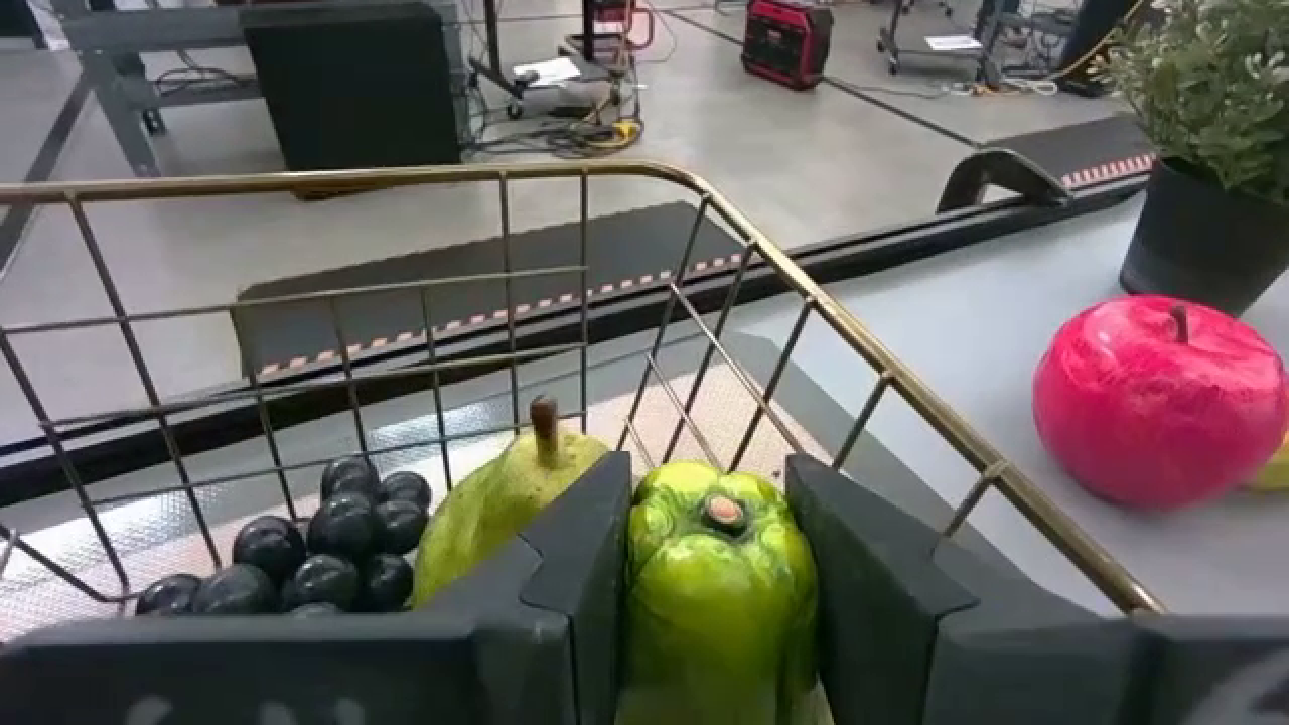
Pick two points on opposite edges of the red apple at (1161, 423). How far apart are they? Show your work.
Physical size ~ 8.1 cm
Edges: (1161, 297), (1161, 508)
Apparent size = 508 - 297 = 211 px
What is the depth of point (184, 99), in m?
2.23
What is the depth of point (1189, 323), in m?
0.24
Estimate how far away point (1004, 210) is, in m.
0.45
